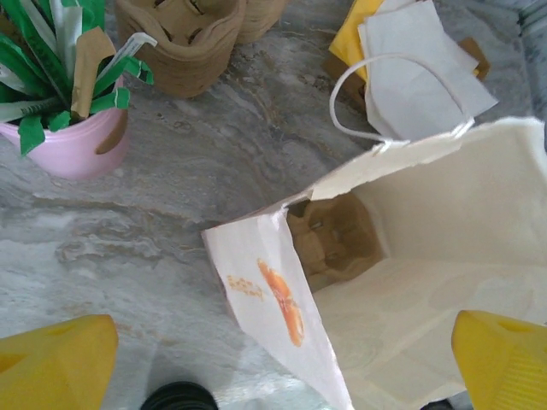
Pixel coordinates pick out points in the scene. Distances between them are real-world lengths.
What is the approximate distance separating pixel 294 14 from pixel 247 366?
1.619 ft

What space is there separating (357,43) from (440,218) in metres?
0.250

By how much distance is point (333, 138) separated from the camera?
0.491 meters

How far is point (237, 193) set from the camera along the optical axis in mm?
429

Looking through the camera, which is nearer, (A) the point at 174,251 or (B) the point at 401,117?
(A) the point at 174,251

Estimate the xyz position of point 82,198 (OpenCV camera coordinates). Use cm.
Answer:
(-21.5, -0.8, 36.6)

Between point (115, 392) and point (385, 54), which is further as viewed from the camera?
point (385, 54)

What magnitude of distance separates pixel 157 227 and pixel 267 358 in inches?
8.25

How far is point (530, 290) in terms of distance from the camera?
0.245 m

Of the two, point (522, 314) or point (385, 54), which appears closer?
point (522, 314)

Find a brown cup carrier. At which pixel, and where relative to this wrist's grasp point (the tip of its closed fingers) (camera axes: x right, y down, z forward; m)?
(333, 239), offset (0.076, 0.012, 0.369)

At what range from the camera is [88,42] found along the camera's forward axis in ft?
0.558

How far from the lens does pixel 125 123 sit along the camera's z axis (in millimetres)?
315

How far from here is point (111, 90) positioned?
9.66 inches

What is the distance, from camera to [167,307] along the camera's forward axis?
382 mm

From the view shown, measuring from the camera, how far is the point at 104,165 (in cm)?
34.4

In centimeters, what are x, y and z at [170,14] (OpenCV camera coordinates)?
(-10.7, -19.0, 33.1)

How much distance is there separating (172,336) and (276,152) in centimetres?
26.2
